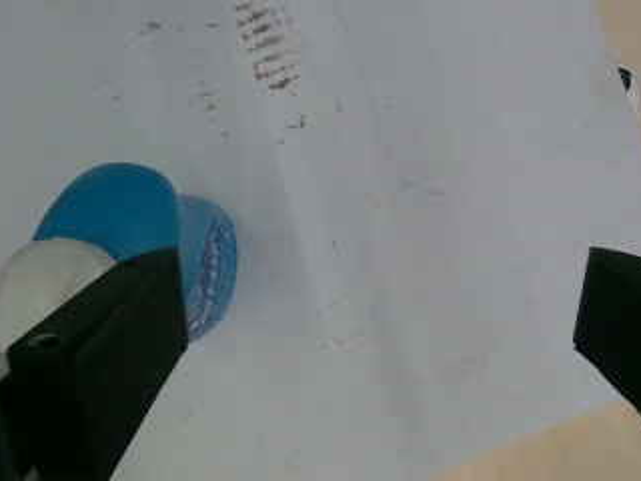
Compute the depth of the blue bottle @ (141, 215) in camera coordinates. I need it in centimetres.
16
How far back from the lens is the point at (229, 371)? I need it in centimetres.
31
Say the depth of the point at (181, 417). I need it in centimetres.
31
